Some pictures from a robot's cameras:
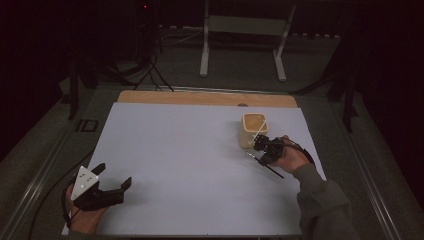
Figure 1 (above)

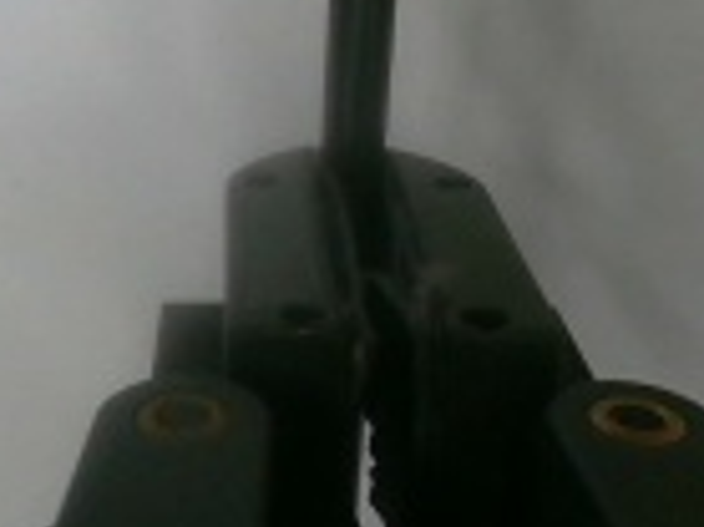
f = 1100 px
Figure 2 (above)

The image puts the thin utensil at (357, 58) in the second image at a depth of 4.1 inches.
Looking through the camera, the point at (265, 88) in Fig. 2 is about 5.3 inches away.
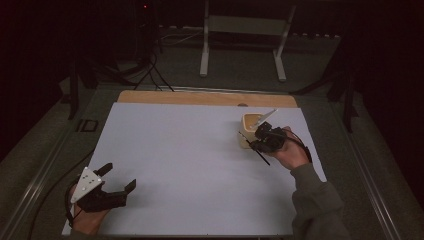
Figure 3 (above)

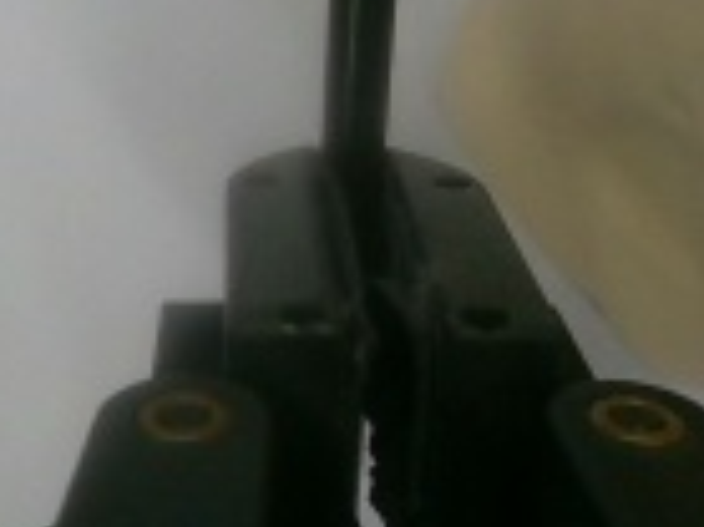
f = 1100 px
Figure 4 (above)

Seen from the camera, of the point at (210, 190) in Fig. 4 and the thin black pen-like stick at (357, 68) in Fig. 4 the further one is the point at (210, 190) in Fig. 4.
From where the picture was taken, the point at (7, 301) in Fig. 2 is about 5.3 inches away.
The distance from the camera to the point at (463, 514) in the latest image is 3.2 inches.
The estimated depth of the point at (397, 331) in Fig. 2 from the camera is 3.5 inches.
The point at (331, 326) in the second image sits 3.2 inches from the camera.
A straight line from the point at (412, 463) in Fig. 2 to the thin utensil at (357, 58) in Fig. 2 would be 1.6 inches long.
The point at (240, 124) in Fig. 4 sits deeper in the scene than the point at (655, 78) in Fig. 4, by 2.9 inches.
